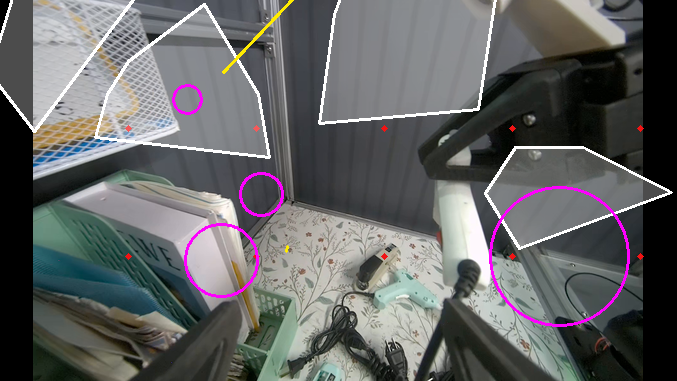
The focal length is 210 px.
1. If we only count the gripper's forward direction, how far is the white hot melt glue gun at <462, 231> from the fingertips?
4.4 centimeters
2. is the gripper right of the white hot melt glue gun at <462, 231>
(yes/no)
no
